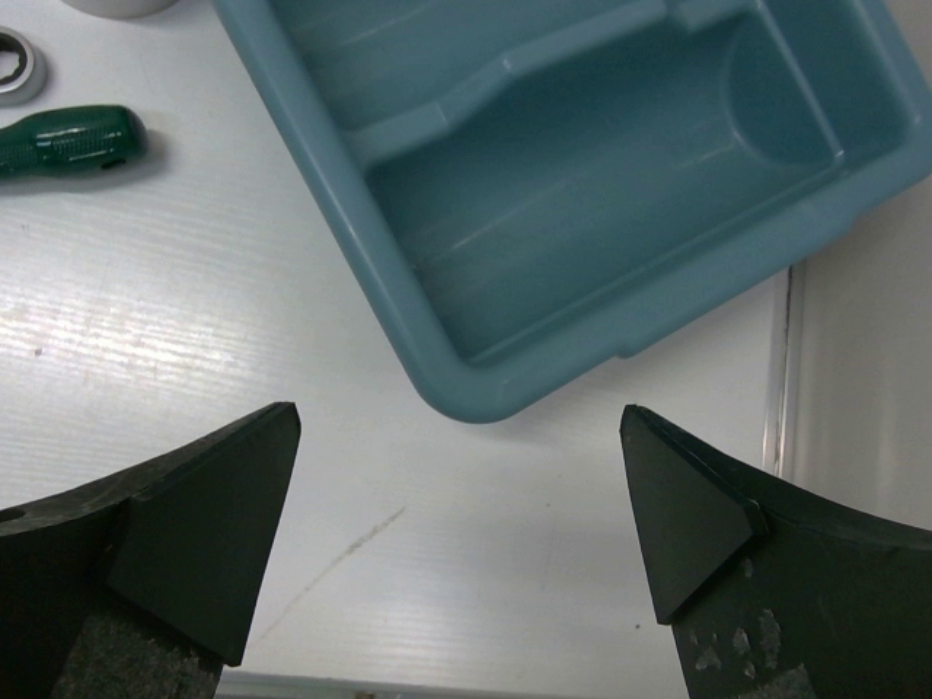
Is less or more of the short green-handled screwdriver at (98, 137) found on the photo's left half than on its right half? more
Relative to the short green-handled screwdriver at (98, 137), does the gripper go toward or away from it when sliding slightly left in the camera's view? toward
